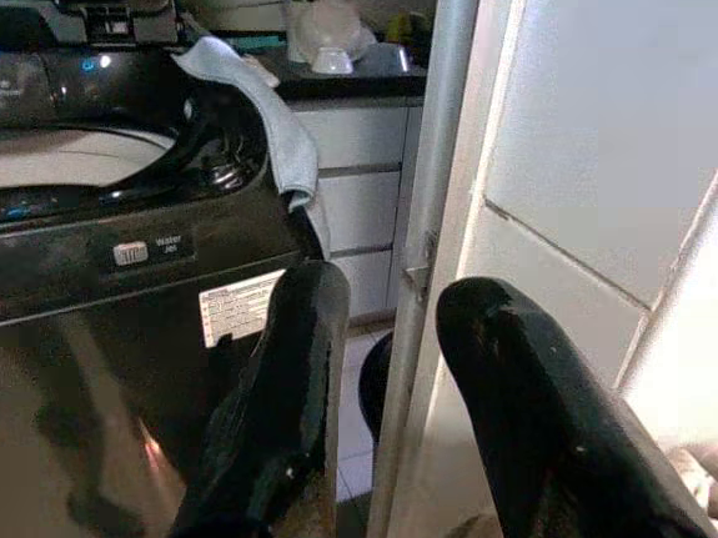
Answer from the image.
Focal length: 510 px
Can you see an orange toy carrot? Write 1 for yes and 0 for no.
0
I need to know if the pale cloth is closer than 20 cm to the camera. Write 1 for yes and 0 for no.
0
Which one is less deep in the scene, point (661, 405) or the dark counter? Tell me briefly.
Point (661, 405) is in front.
